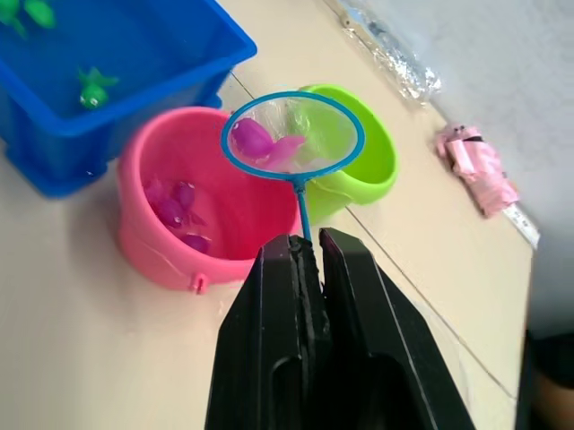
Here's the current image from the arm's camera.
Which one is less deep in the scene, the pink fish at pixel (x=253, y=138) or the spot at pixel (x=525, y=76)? the pink fish at pixel (x=253, y=138)
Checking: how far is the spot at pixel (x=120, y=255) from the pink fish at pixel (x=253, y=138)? ~14.0 cm
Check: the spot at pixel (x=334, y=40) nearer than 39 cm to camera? no
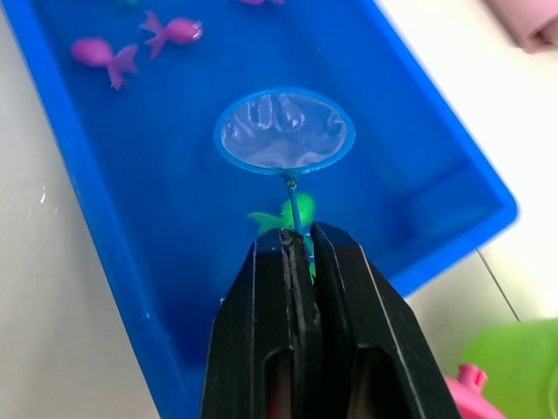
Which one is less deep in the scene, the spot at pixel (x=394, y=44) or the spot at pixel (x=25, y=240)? the spot at pixel (x=25, y=240)
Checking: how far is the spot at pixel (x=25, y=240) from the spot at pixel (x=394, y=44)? ~24.2 cm
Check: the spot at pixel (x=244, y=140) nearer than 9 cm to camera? no
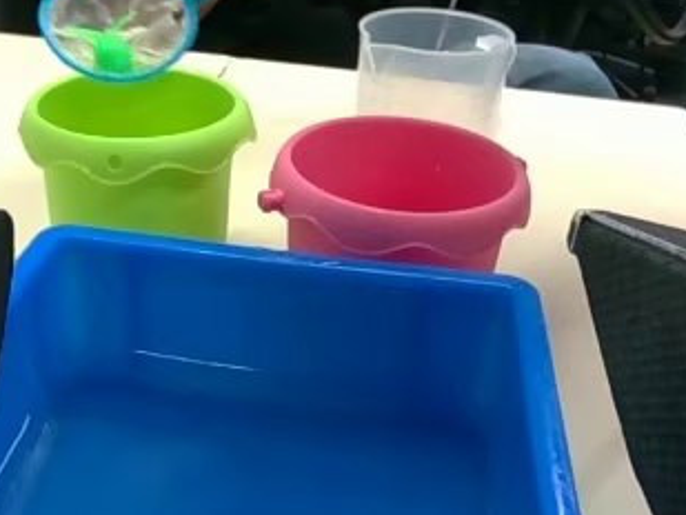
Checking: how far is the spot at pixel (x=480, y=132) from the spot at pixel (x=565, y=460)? ~34.5 cm
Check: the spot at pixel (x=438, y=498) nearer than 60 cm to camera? yes
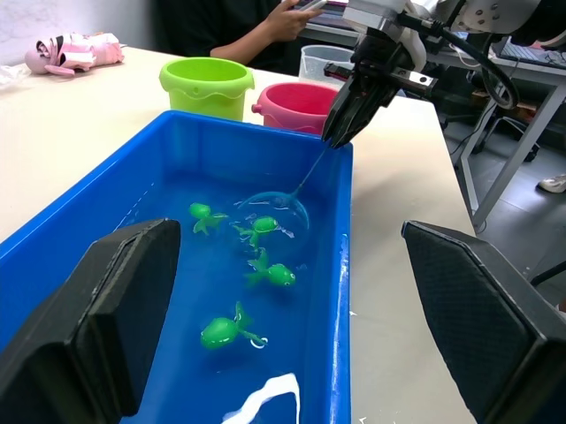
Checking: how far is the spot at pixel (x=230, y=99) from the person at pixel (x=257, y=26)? ~63.8 cm
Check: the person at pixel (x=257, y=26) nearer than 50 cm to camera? no
